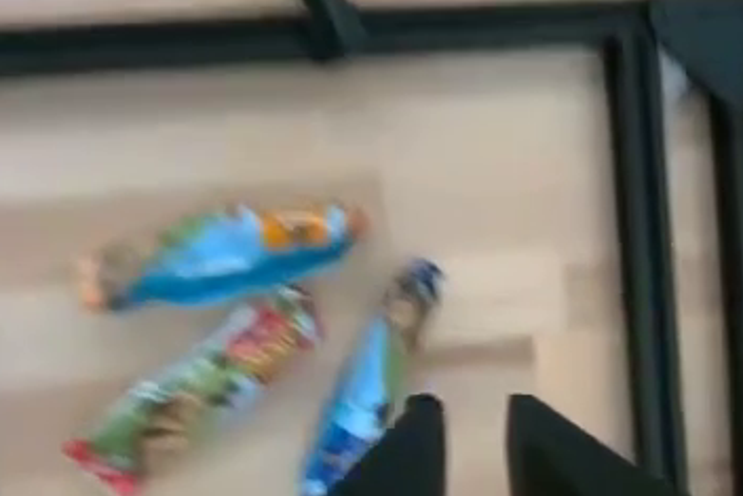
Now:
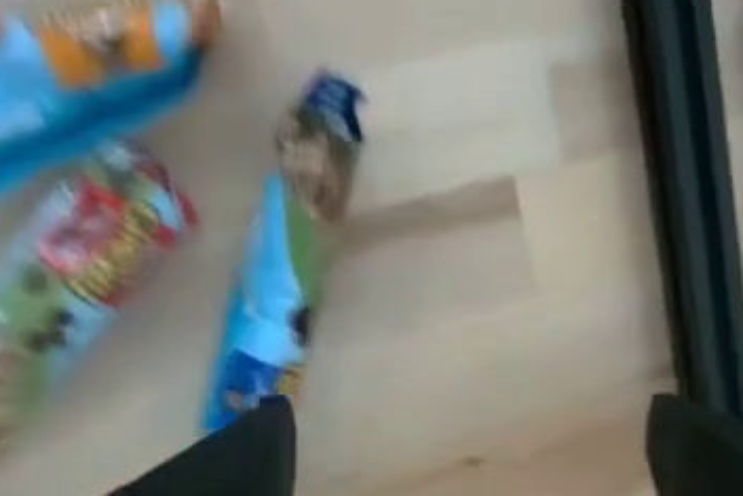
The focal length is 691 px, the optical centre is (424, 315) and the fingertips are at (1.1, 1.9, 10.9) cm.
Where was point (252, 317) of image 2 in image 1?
[348, 405]
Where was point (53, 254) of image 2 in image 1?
[235, 346]
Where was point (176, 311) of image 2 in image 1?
[298, 395]
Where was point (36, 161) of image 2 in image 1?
[237, 289]
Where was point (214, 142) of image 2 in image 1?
[343, 291]
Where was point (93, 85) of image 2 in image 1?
[283, 250]
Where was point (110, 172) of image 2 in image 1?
[281, 301]
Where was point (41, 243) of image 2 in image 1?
[228, 339]
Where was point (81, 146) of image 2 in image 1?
[264, 284]
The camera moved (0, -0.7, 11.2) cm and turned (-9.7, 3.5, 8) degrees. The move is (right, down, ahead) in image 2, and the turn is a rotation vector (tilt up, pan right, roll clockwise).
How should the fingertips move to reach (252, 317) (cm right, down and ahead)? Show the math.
Match in image 1: (348, 405)
Lens distortion: small
With the camera's turn undone = (348, 405) rotated by (9.7, -3.5, -8) degrees = (311, 301)
Shift in x = 311 − 252 = 59 px
Pixels from centre = 311 − 424 = -113 px
Depth = (focal length × move right − pixels from centre × move ahead) ÷ shift = (691 × 0 − (-113) × 11.2) ÷ 59 = (0 − (-1265.6)) ÷ 59 = 1265.6 ÷ 59 = 21.5 cm
Right of the camera = (x − centre x) × depth ÷ focal length = (252 − 424) × 21.5 ÷ 691 = -5.4 cm
Down from the camera = (y − centre y) × depth ÷ focal length = (317 − 315) × 21.5 ÷ 691 = 0.1 cm
From the fingertips = (right, down, depth) − fingertips = (-5.4, 0.1, 21.5) − (1.1, 1.9, 10.9) = (-6.5, -1.8, 10.6) cm
Would closing now pinch that exact spot? no
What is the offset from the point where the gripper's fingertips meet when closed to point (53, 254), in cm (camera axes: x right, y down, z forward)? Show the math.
Match in image 1: (235, 346)
Lens distortion: small
With the camera's turn undone = (235, 346) rotated by (9.7, -3.5, -8) degrees = (186, 258)
Shift in x = 186 − 53 = 133 px
Pixels from centre = 186 − 424 = -238 px
Depth = (focal length × move right − pixels from centre × move ahead) ÷ shift = (691 × 0 − (-238) × 11.2) ÷ 133 = (0 − (-2665.6)) ÷ 133 = 2665.6 ÷ 133 = 20.0 cm
Right of the camera = (x − centre x) × depth ÷ focal length = (53 − 424) × 20.0 ÷ 691 = -10.7 cm
Down from the camera = (y − centre y) × depth ÷ focal length = (254 − 315) × 20.0 ÷ 691 = -1.8 cm
From the fingertips = (right, down, depth) − fingertips = (-10.7, -1.8, 20.0) − (1.1, 1.9, 10.9) = (-11.8, -3.7, 9.1) cm
Would closing now pinch that exact spot? no
